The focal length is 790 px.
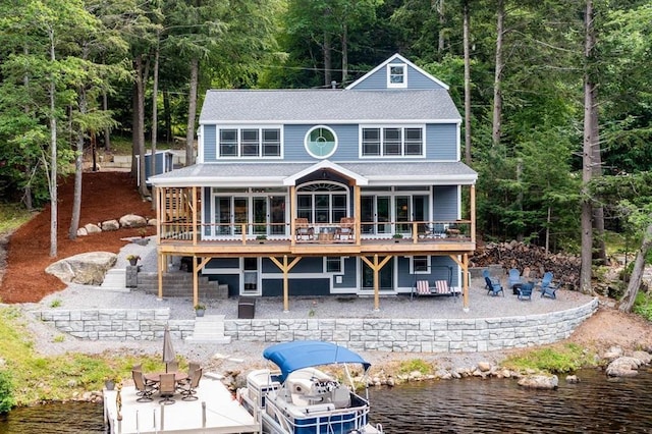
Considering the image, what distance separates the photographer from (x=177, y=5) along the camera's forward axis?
37.7m

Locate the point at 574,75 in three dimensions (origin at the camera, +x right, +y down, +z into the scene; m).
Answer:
(10.02, -5.70, 31.78)

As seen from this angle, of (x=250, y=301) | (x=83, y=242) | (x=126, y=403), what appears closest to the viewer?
(x=126, y=403)

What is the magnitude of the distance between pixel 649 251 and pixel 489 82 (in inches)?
609

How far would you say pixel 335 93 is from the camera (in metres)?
32.8

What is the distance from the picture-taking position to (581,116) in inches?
1736

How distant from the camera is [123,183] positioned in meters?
42.6

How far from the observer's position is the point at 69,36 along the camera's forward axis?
3281cm

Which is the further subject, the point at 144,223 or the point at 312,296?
the point at 144,223

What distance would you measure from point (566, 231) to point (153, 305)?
18637mm

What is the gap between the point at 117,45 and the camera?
3328cm

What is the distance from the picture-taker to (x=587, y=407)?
2123 centimetres

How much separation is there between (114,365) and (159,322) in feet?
8.27

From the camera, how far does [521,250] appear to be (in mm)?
34969

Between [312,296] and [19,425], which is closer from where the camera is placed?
[19,425]

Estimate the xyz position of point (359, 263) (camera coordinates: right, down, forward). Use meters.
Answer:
(1.27, 1.78, 30.14)

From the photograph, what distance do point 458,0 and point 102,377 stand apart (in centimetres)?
2523

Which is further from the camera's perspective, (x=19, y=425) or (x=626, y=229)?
(x=626, y=229)

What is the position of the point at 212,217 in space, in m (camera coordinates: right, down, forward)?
(-4.36, 0.02, 30.19)

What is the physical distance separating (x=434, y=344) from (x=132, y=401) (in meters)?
10.5

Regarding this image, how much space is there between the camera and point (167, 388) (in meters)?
19.1

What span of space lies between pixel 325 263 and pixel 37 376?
11618mm

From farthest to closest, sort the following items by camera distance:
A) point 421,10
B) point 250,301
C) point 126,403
point 421,10
point 250,301
point 126,403
